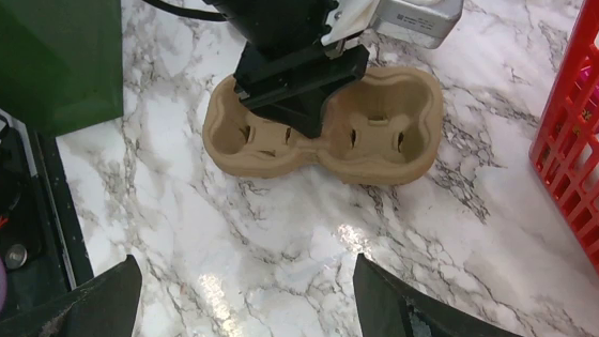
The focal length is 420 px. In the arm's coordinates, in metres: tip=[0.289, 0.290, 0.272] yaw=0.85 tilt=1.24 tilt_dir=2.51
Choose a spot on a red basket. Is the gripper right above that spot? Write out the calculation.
Red basket: at (565, 154)
Spot straight below the gripper: (325, 332)
Error right in the image ≈ 0.195 m
Error up in the image ≈ 0.115 m
Image right, in the arm's axes = (cos(yaw), sin(yaw)) = (cos(0.85), sin(0.85)) = (0.660, 0.751)
Image up, in the arm's axes = (-sin(yaw), cos(yaw)) = (-0.751, 0.660)
Move = error right * image right + error up * image up = 0.195 * (0.660, 0.751) + 0.115 * (-0.751, 0.660) = (0.042, 0.222) m
New position = tip + move = (0.289, 0.290) + (0.042, 0.222) = (0.331, 0.512) m
Length of the move = sqrt(0.042^2 + 0.222^2) = 0.226 m
Lined up (within 0.02 m)? 0.226 >= 0.02, so no
